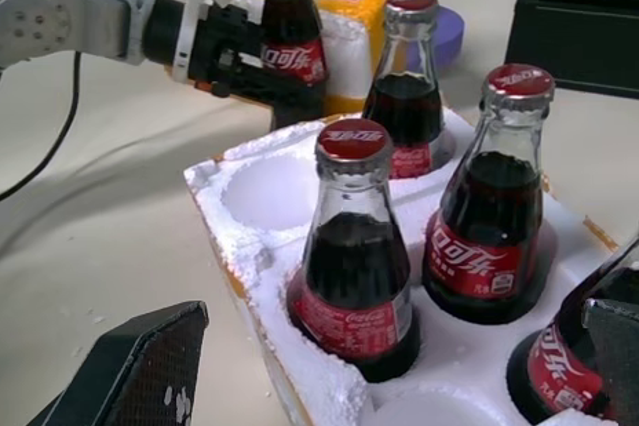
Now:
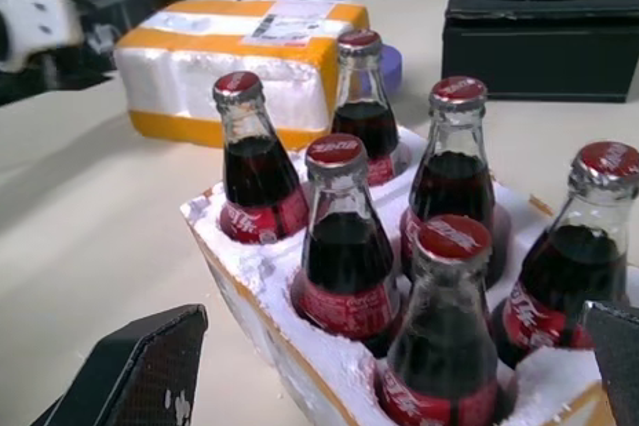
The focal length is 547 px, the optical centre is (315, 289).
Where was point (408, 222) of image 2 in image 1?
[436, 228]
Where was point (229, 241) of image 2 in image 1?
[231, 220]
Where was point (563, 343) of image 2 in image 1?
[595, 409]
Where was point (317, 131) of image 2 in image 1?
[356, 99]
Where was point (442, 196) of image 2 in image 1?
[481, 204]
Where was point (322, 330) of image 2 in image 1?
[315, 343]
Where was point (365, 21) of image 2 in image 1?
out of view
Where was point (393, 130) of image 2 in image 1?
[437, 115]
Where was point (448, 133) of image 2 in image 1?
[499, 131]
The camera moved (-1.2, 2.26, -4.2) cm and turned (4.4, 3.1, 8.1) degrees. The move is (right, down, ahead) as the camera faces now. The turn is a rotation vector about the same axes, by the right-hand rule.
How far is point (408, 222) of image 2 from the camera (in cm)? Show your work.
Same point in image 1: (436, 228)
Lens distortion: small
Without the rotation = (436, 228) rotated by (-4.4, -3.1, -8.1) degrees = (398, 256)
Disparity in y = 256 − 222 = 34 px
Pixels from centre = 256 − 289 = -33 px
Depth = (focal length × move down − pixels from centre × move ahead) / disparity = (547 × 2.26 − (-33) × (-4.2)) / 34 = (1236.22 − 138.6) / 34 = 1097.62 / 34 = 32.3 cm
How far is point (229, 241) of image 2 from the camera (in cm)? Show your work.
Same point in image 1: (231, 220)
Lens distortion: small
Without the rotation = (231, 220) rotated by (-4.4, -3.1, -8.1) degrees = (195, 276)
Disparity in y = 276 − 241 = 35 px
Pixels from centre = 276 − 289 = -13 px
Depth = (focal length × move down − pixels from centre × move ahead) / disparity = (547 × 2.26 − (-13) × (-4.2)) / 35 = (1236.22 − 54.6) / 35 = 1181.62 / 35 = 33.8 cm
